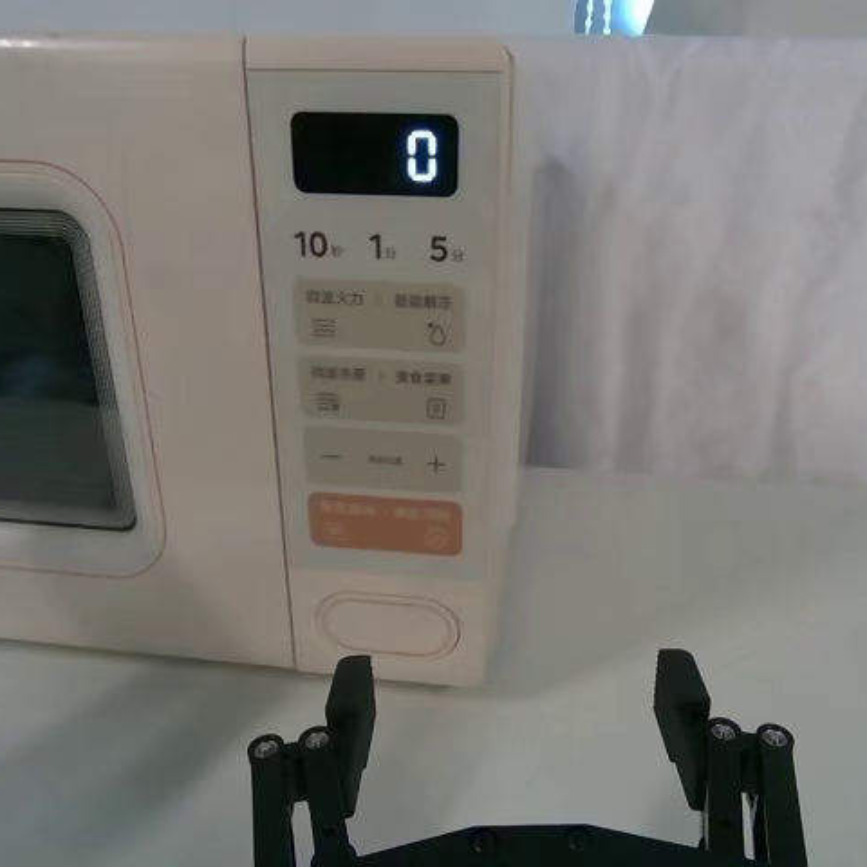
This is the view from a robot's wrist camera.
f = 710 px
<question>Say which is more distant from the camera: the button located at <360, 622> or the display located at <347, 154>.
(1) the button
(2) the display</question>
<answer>1</answer>
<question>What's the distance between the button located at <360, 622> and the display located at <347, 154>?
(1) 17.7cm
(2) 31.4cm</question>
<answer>1</answer>
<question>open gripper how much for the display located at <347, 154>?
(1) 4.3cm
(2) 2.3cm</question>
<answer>2</answer>
